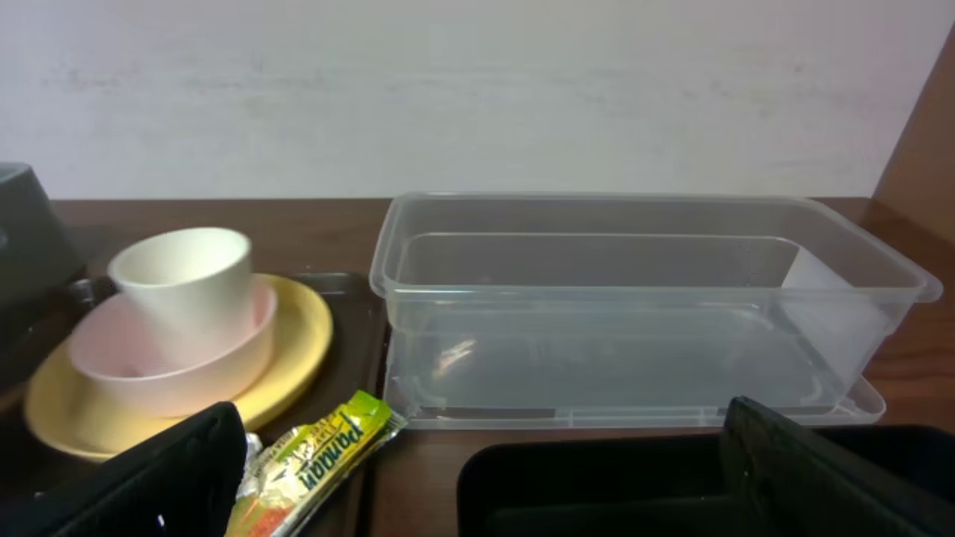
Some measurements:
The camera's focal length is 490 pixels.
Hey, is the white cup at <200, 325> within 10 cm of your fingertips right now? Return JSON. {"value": false}
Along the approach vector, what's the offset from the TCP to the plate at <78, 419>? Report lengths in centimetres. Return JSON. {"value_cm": 15}
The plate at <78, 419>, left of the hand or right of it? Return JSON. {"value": "left"}
